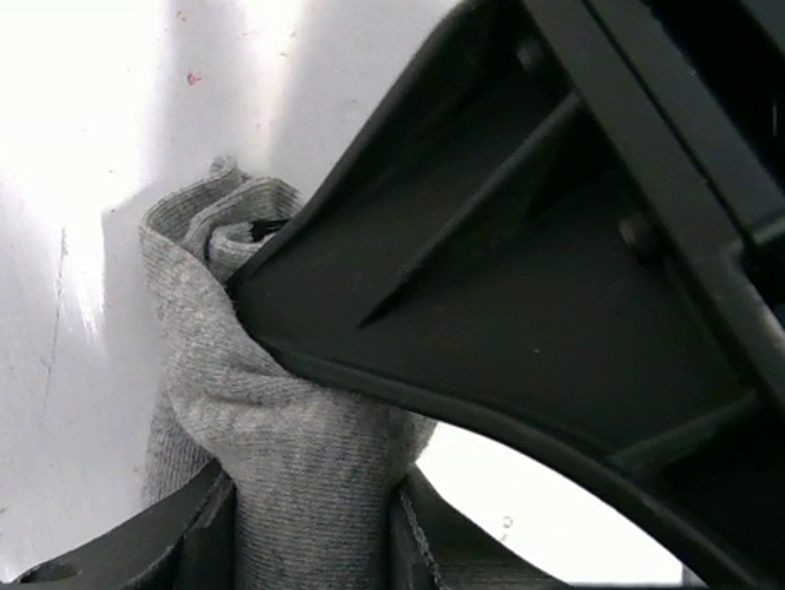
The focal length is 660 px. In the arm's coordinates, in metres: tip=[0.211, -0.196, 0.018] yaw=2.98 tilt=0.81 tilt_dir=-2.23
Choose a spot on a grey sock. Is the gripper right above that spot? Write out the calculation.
Grey sock: at (318, 457)
Where the gripper would land: (296, 439)
Offset right in the picture ≈ -0.016 m (measured in the arm's xy plane; from this camera angle, the point appears right of the landing spot)
Offset up in the picture ≈ 0.013 m (measured in the arm's xy plane; from this camera angle, the point appears below the landing spot)
Picture right, in the arm's axes = (cos(yaw), sin(yaw)) = (cos(2.98), sin(2.98)) = (-0.987, 0.161)
Picture up, in the arm's axes = (-sin(yaw), cos(yaw)) = (-0.161, -0.987)
Move = offset right * picture right + offset up * picture up = -0.016 * (-0.987, 0.161) + 0.013 * (-0.161, -0.987) = (0.014, -0.015) m
New position = tip + move = (0.211, -0.196) + (0.014, -0.015) = (0.225, -0.211) m
Length of the move = sqrt(0.014^2 + (-0.015)^2) = 0.021 m
Lined up (within 0.02 m)? 0.021 >= 0.02, so no
